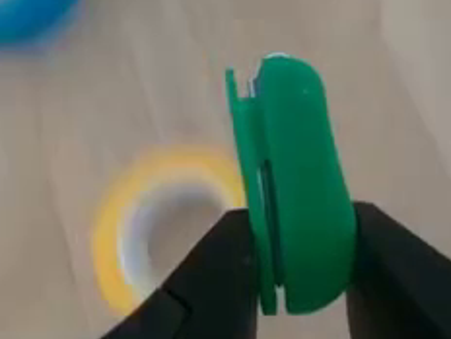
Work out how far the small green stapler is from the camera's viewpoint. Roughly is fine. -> ~0.09 metres.
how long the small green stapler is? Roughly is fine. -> ~0.04 metres.
